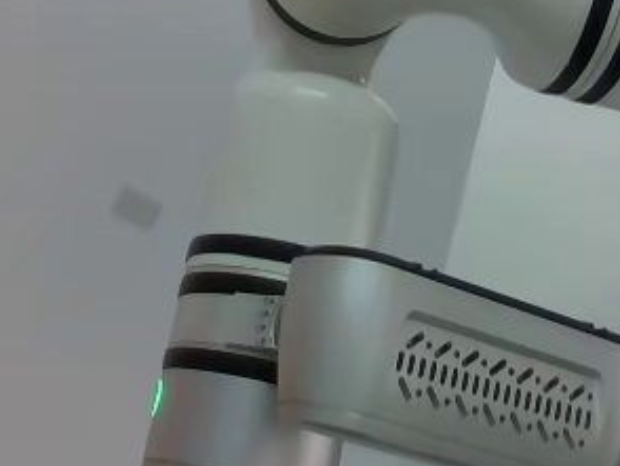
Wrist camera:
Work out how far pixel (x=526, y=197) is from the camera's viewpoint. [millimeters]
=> 2320
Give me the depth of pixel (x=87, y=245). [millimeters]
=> 824
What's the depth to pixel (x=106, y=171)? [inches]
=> 32.5
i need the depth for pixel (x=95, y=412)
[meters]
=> 0.814
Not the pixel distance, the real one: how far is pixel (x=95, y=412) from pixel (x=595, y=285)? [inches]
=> 63.5
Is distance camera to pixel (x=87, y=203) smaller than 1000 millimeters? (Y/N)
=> Y
